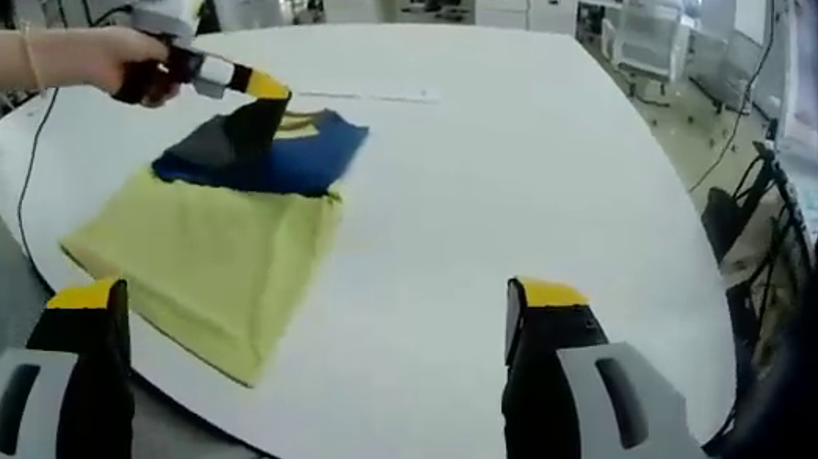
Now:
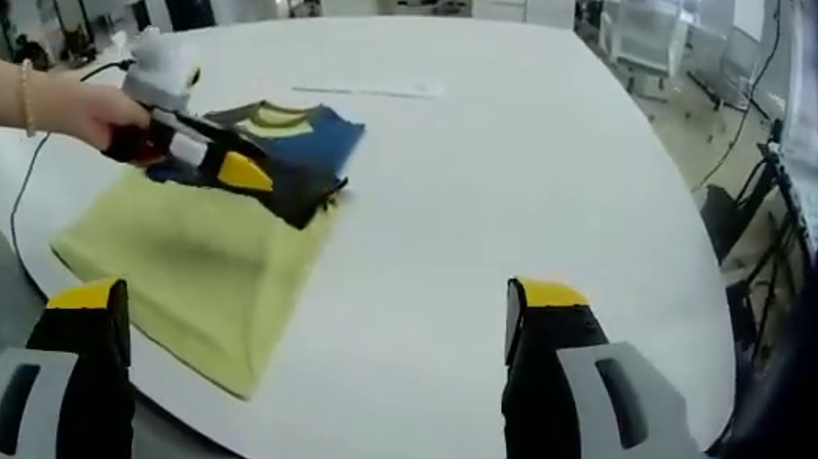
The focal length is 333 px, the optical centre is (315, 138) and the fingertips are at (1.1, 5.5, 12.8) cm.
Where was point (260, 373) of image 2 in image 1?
[267, 362]
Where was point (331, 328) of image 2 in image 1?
[336, 321]
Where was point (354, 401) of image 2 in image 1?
[358, 391]
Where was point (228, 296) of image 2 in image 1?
[234, 290]
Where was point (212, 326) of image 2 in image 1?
[219, 317]
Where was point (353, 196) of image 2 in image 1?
[358, 197]
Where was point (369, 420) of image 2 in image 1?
[372, 410]
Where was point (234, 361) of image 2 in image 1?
[240, 350]
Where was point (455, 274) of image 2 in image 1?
[456, 273]
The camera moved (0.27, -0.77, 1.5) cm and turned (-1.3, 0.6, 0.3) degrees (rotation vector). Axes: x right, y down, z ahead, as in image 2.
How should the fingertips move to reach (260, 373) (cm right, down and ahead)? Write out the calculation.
Match in image 1: (267, 362)
Lens distortion: too large to triangulate
Depth by eye ≈ 22.1 cm
Right of the camera ≈ -4.5 cm
Down from the camera ≈ 19.3 cm
Offset = (right, down, depth) − fingertips = (-4.5, 19.3, 22.1) − (1.1, 5.5, 12.8) = (-5.6, 13.8, 9.3) cm
Between the fingers? no
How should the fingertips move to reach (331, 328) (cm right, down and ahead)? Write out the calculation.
Match in image 1: (336, 321)
Lens distortion: too large to triangulate
Depth by eye ≈ 25.3 cm
Right of the camera ≈ 1.3 cm
Down from the camera ≈ 16.4 cm
Offset = (right, down, depth) − fingertips = (1.3, 16.4, 25.3) − (1.1, 5.5, 12.8) = (0.2, 10.9, 12.5) cm
Between the fingers? no
